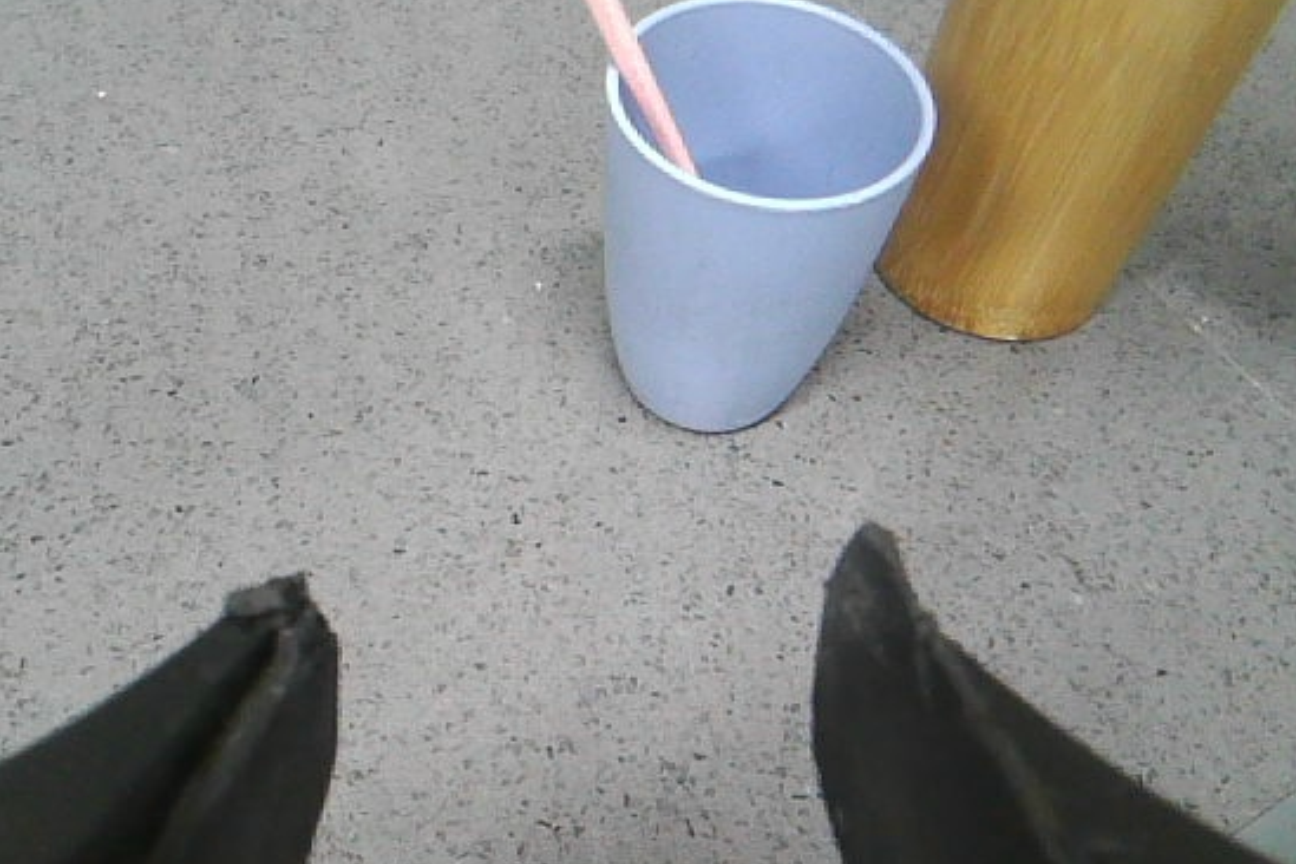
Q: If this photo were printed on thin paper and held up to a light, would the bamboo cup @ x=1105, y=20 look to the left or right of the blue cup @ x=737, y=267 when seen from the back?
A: left
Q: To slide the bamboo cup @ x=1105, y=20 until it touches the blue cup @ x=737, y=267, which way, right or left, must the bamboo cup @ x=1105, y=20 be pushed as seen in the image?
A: left
